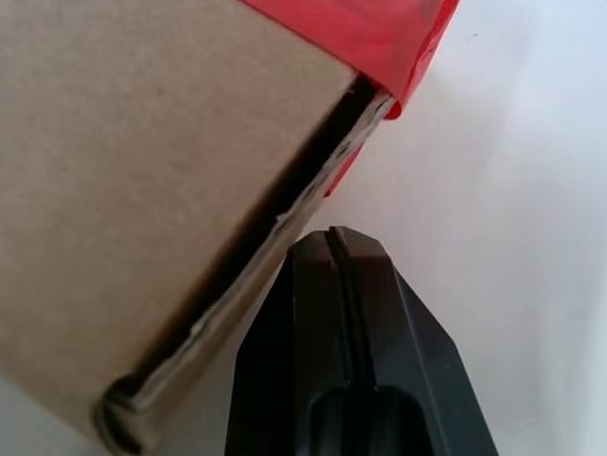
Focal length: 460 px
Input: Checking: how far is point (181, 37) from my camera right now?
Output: about 2.6 inches
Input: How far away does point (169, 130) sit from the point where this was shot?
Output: about 2.4 inches
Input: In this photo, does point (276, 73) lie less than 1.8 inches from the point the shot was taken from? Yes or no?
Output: no
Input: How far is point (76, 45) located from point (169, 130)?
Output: about 0.8 inches
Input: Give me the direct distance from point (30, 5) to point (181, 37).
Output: about 0.9 inches
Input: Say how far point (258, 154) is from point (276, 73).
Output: about 0.5 inches
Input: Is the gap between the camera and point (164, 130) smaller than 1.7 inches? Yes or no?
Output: no
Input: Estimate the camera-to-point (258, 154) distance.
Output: about 2.4 inches
